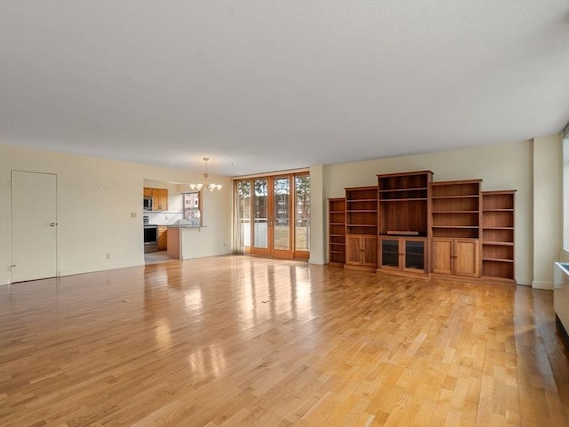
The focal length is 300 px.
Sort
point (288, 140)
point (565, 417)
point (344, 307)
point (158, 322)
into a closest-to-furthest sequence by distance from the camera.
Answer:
point (565, 417) < point (158, 322) < point (344, 307) < point (288, 140)

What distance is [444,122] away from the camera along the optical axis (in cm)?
429

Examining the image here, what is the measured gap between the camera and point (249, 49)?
2329mm

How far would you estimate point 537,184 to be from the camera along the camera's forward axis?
5.15 metres

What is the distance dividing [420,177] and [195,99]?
16.2 feet

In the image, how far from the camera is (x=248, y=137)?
4.90 m

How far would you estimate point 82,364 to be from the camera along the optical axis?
2429 mm

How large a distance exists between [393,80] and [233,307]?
10.6ft

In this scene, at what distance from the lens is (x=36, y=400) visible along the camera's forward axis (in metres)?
1.94

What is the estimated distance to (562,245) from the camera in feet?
16.1

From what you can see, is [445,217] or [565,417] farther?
[445,217]

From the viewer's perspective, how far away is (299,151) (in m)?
6.06

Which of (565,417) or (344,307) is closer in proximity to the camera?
(565,417)

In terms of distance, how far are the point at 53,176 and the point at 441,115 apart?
6.97 m

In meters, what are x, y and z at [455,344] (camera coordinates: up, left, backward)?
(-1.23, -1.61, -2.89)

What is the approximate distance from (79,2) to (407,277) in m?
6.08

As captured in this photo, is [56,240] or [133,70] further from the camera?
[56,240]

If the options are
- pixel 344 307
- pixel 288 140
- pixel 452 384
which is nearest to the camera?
pixel 452 384

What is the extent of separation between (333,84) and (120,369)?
315cm

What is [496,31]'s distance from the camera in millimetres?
2171

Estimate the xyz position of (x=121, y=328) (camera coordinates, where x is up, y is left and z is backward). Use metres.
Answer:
(-1.25, 1.77, -3.21)

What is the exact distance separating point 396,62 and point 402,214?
14.8ft

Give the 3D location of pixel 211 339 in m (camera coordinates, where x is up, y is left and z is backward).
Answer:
(-1.24, 0.72, -2.94)
